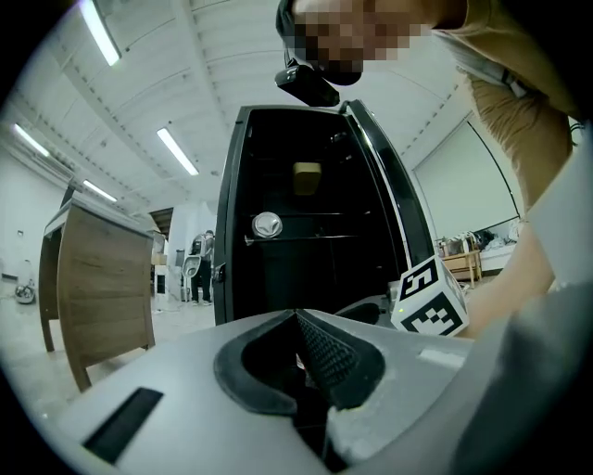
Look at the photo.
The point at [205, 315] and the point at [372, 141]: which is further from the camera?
the point at [205, 315]
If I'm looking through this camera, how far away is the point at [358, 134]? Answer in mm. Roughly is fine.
about 361 mm
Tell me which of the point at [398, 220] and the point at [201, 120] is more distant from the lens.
the point at [201, 120]
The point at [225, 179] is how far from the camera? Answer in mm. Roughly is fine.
about 273 mm
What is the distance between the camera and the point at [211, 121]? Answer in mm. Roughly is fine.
about 1719 mm
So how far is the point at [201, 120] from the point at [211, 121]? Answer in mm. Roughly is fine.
about 180 mm
